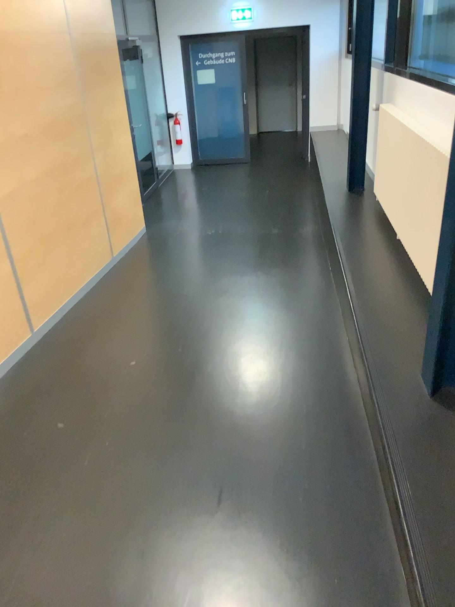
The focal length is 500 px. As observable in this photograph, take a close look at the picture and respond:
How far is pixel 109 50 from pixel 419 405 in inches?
155

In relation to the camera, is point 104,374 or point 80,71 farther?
point 80,71

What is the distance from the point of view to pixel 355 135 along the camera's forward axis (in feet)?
15.3

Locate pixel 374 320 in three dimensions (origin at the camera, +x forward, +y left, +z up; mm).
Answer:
(2736, -804, -126)

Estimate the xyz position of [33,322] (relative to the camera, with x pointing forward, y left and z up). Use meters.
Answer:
(3.32, 1.28, -0.17)

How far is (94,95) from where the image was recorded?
432 cm

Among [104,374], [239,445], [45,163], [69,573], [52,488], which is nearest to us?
[69,573]

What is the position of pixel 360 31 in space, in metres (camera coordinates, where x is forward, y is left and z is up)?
(4.39, -1.17, 2.32)

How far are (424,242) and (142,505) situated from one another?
2.04 metres

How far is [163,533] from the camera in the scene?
1.81 metres

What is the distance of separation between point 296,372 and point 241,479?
34.5 inches

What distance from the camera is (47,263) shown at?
351 cm

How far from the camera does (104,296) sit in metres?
4.04

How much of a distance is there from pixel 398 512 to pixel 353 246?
2.31 metres

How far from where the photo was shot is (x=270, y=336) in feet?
10.5

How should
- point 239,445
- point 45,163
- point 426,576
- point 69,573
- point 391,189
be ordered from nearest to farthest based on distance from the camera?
1. point 426,576
2. point 69,573
3. point 239,445
4. point 45,163
5. point 391,189

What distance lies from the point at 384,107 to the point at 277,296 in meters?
1.73

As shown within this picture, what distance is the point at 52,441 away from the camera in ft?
7.75

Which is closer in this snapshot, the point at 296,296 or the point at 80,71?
the point at 296,296

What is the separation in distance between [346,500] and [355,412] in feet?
1.84

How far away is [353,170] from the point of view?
4.81 m

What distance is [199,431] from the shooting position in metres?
2.35

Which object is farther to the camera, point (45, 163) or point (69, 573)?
point (45, 163)
